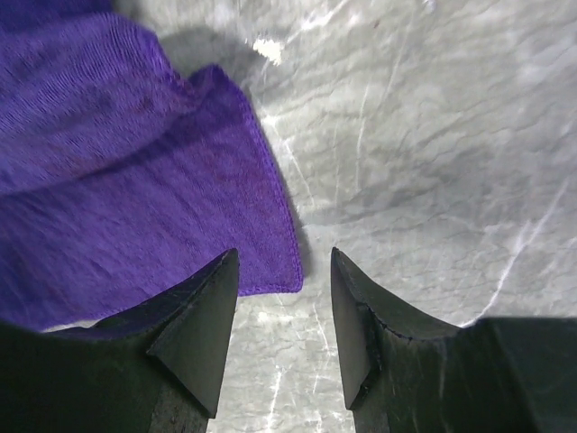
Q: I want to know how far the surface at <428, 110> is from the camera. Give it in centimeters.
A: 15.6 cm
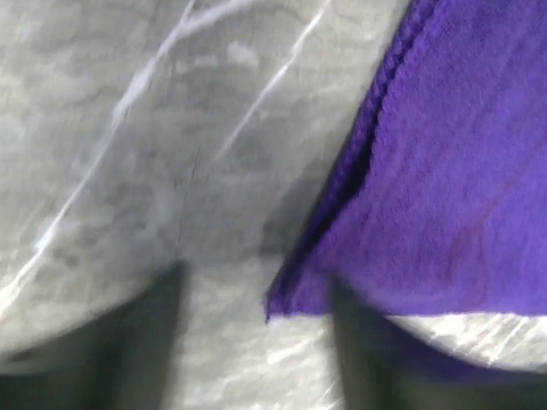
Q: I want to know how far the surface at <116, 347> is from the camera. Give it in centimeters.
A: 8.5 cm
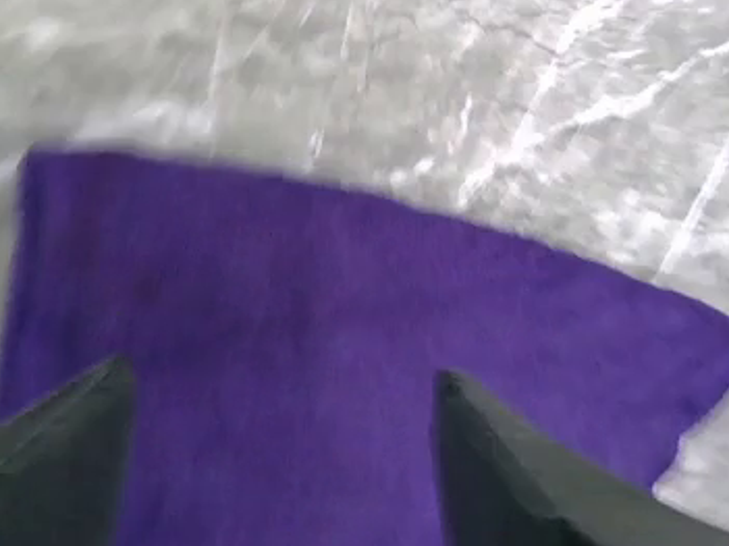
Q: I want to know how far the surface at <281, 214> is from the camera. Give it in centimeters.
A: 23.4 cm
